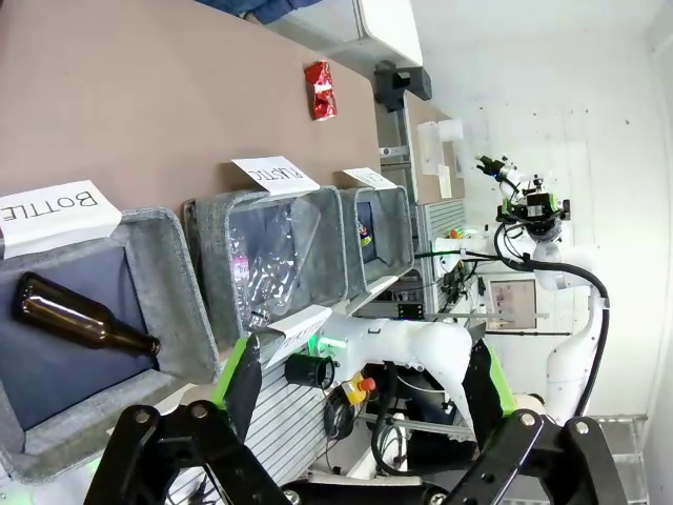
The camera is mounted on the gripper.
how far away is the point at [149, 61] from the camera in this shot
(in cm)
45.3 cm
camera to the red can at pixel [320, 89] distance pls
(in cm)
76.7 cm
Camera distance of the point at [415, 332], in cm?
93.9 cm
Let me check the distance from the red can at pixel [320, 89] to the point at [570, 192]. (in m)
2.860 m
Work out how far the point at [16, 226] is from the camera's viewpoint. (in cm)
26.4 cm
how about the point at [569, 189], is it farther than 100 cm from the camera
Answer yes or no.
Yes
